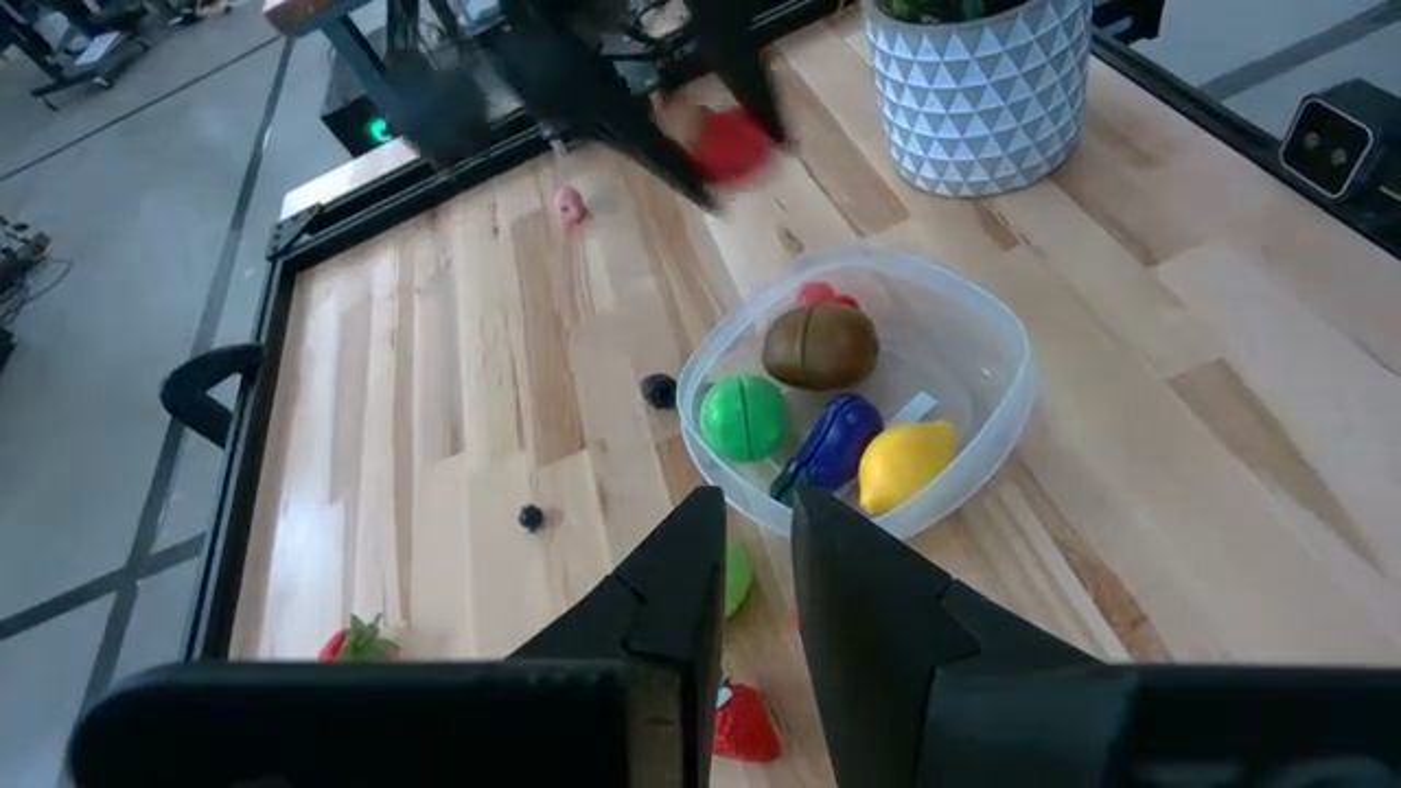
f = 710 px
1. Horizontally in the photo, is the path from the white pot at 979,79 to the strawberry at 747,736 to the right or to the left?
(A) left
(B) right
A
2. Is the green ball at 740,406 too broad to fit between fingers with a 8.6 centimeters opening?
(A) Yes
(B) No
B
3. the spot where the green ball at 740,406 is: what camera-relative move (left/right, up/down, forward/back) gets the white pot at 979,79 there?
(A) left by 14.0 centimeters, down by 18.8 centimeters and back by 3.1 centimeters
(B) left by 14.0 centimeters, up by 18.8 centimeters and back by 3.1 centimeters
(C) right by 14.0 centimeters, down by 18.8 centimeters and back by 3.1 centimeters
(D) right by 14.0 centimeters, up by 18.8 centimeters and back by 3.1 centimeters
A
4. If you start at the green ball and move toward the strawberry at 747,736 in the picture, do you go down or up?
(A) down
(B) up
A
